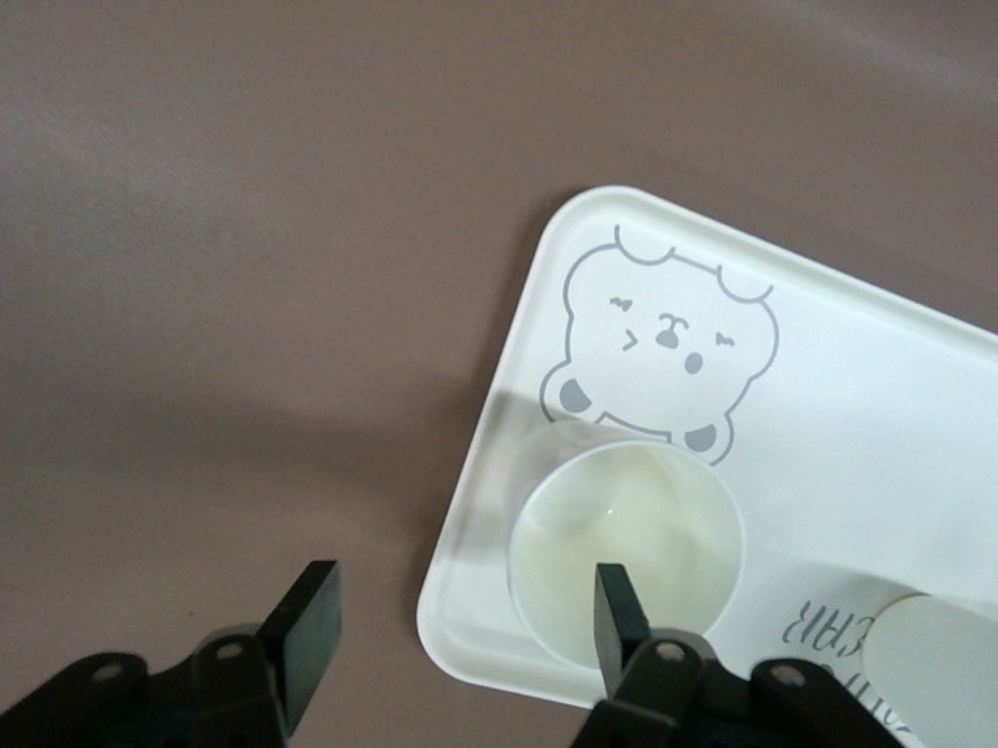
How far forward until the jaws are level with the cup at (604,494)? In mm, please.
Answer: 103
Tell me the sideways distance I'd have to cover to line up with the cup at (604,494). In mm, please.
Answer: 54 to the right
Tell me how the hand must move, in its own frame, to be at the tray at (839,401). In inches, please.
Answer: 6.6 to the right, then 1.7 up, then 4.7 forward
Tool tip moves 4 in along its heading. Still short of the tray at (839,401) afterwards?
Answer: Yes
